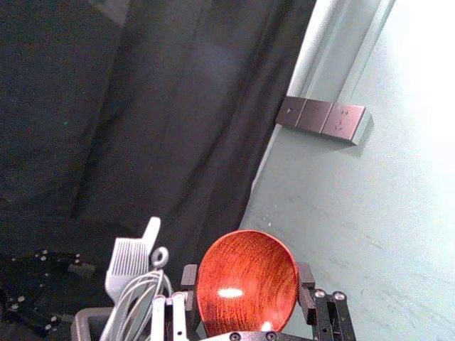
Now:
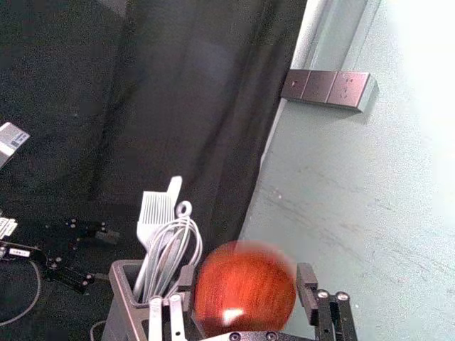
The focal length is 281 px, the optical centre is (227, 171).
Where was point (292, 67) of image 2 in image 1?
[288, 94]
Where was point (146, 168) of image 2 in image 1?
[133, 187]
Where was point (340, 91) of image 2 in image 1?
[335, 123]
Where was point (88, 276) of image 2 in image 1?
[53, 318]
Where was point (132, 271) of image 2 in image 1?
[99, 321]
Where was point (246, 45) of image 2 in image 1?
[244, 69]
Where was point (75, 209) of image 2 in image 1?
[54, 226]
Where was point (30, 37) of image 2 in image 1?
[22, 49]
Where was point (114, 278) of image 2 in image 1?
[76, 334]
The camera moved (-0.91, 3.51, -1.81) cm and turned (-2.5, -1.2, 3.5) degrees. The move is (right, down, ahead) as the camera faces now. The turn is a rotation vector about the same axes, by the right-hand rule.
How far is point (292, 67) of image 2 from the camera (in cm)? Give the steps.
Match in image 1: (288, 94)
Lens distortion: small
With the camera's turn undone = (288, 94) rotated by (2.5, 1.2, -3.5) degrees = (290, 76)
Parallax in y = 76 - 67 = 9 px, too small to triangulate
Depth by eye ~ 87.3 cm
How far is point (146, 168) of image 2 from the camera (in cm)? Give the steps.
Match in image 1: (133, 187)
Lens distortion: small
With the camera's turn undone = (133, 187) rotated by (2.5, 1.2, -3.5) degrees = (140, 180)
Parallax in y = 180 - 168 = 12 px
Pixels from centre = 180 - 171 = 9 px
Depth = (focal length * move down - pixels from centre * move ahead) / parallax = (281 * 3.51 - 9 * (-1.81)) / 12 = (986.31 - (-16.29)) / 12 = 1002.6 / 12 = 83.5 cm
